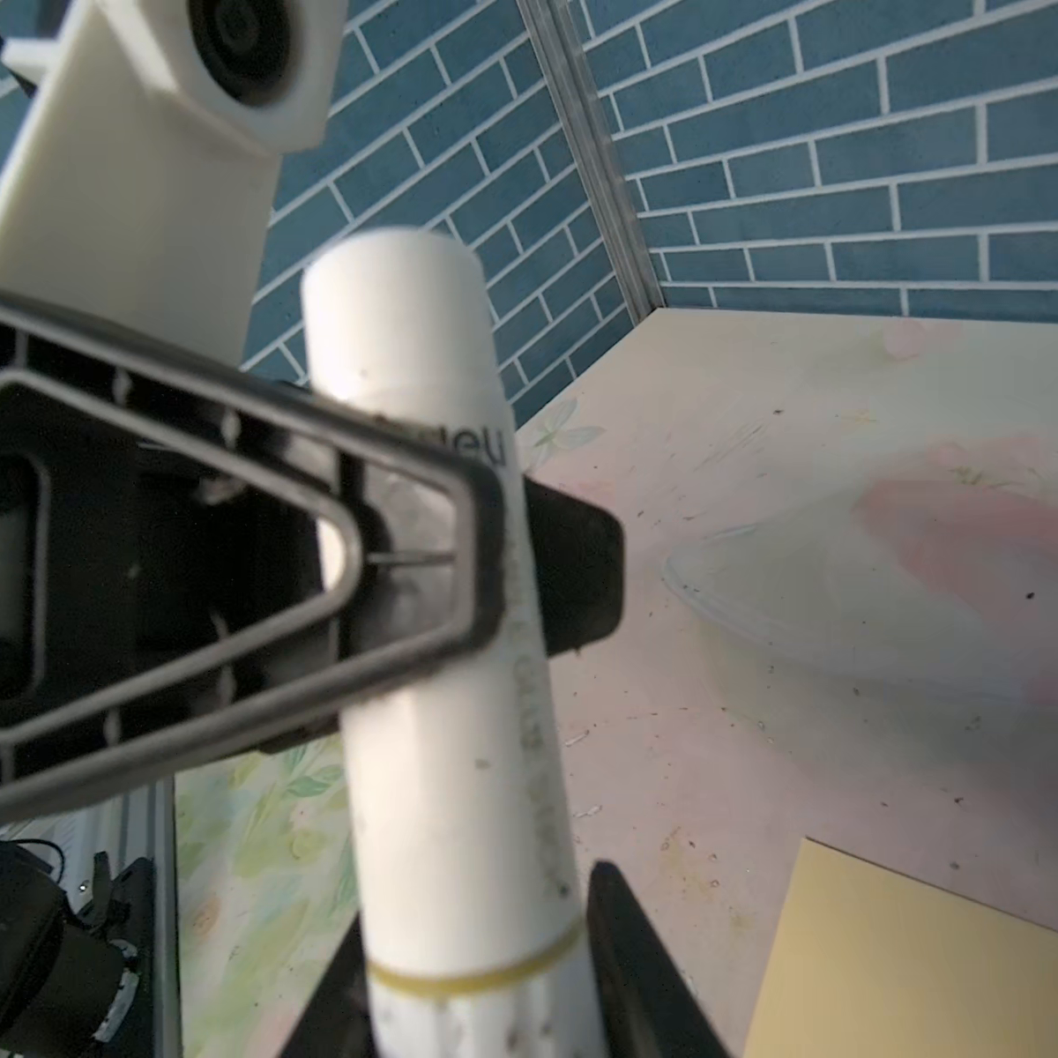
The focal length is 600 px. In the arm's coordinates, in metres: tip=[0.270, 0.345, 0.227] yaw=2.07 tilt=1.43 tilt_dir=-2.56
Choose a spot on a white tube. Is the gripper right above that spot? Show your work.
White tube: pixel (435, 982)
Spot straight below the gripper: (482, 895)
Error right in the picture ≈ 0.010 m (measured in the arm's xy plane; from this camera angle, the point appears left of the landing spot)
Error up in the picture ≈ -0.023 m
Picture right, in the arm's axes = (cos(yaw), sin(yaw)) = (cos(2.07), sin(2.07)) = (-0.479, 0.878)
Picture up, in the arm's axes = (-sin(yaw), cos(yaw)) = (-0.878, -0.479)
Move = error right · picture right + error up · picture up = 0.010 · (-0.479, 0.878) + (-0.023) · (-0.878, -0.479) = (0.015, 0.020) m
New position = tip + move = (0.270, 0.345) + (0.015, 0.020) = (0.285, 0.365) m
Length of the move = √(0.015² + 0.020²) = 0.025 m
Lined up (within 0.02 m)? 0.025 ≥ 0.02, so no
